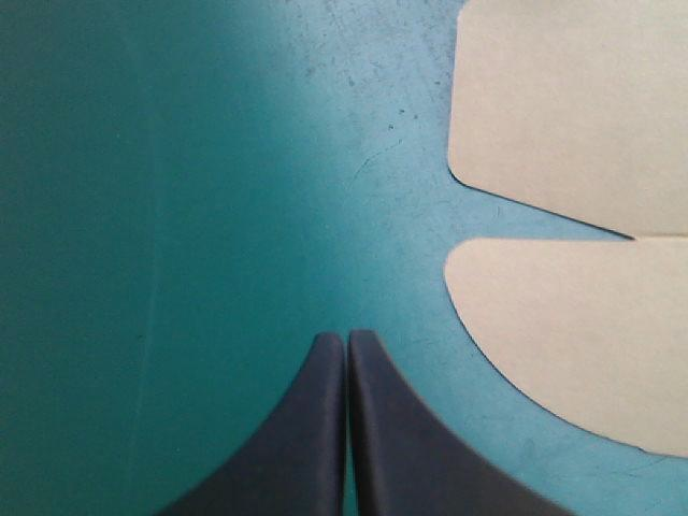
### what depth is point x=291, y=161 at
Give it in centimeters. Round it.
35 centimeters

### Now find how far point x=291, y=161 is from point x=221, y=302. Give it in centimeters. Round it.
10 centimeters

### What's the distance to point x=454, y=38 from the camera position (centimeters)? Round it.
36 centimeters

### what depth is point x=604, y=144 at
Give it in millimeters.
302 millimeters

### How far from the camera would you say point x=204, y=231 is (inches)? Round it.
13 inches

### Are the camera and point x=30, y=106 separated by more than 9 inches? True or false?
True

